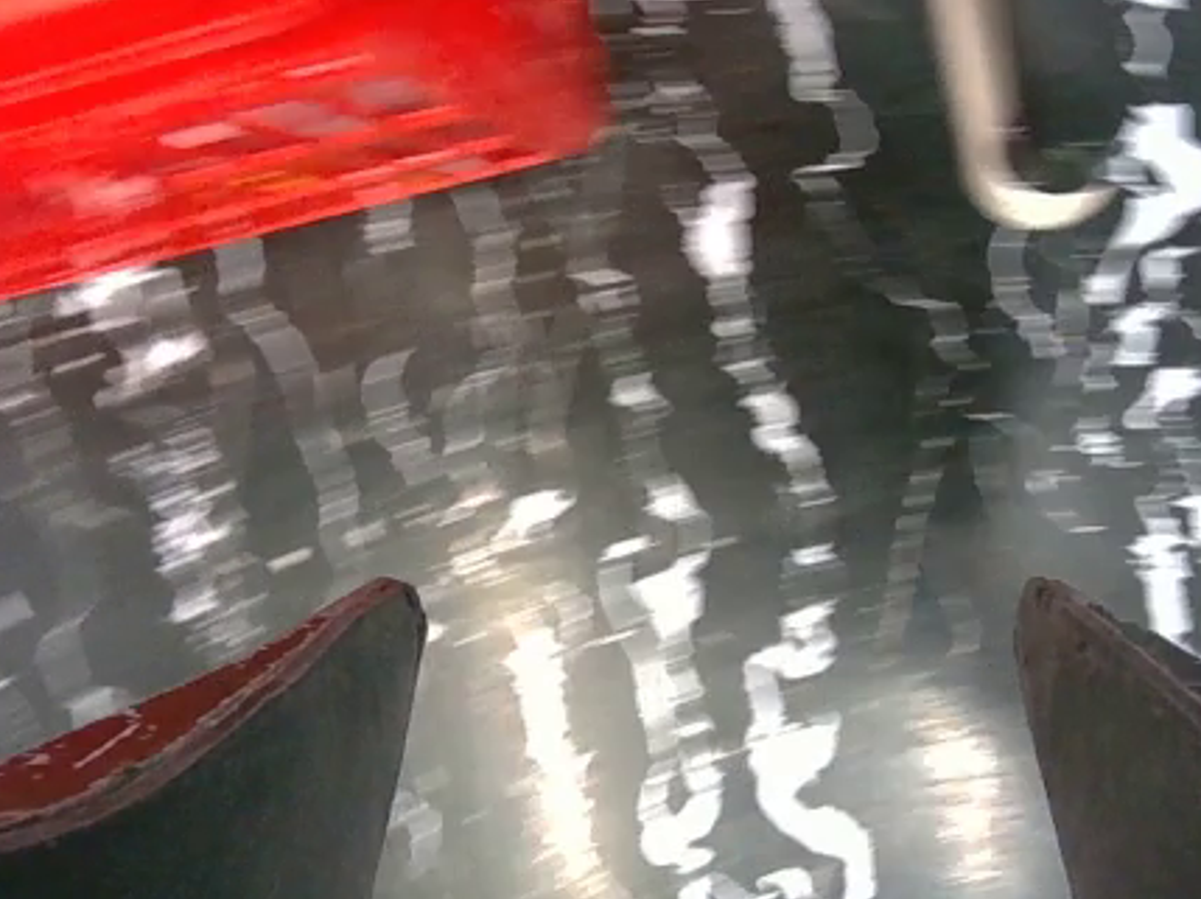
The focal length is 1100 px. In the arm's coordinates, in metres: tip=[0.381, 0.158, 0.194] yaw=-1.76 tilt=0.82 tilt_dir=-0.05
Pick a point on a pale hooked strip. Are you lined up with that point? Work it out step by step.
Pale hooked strip: pixel (970, 43)
Going straight down, the gripper lands at: (818, 499)
Offset right in the picture ~ 0.042 m
Offset up in the picture ~ 0.124 m
Picture right, in the arm's axes = (cos(yaw), sin(yaw)) = (cos(-1.76), sin(-1.76)) = (-0.188, -0.982)
Picture up, in the arm's axes = (-sin(yaw), cos(yaw)) = (0.982, -0.188)
Move = offset right * picture right + offset up * picture up = 0.042 * (-0.188, -0.982) + 0.124 * (0.982, -0.188) = (0.114, -0.065) m
Goal = tip + move = (0.381, 0.158) + (0.114, -0.065) = (0.495, 0.093) m
Length of the move = sqrt(0.114**2 + (-0.065)**2) = 0.131 m
Lined up (within 0.02 m)? 0.131 >= 0.02, so no
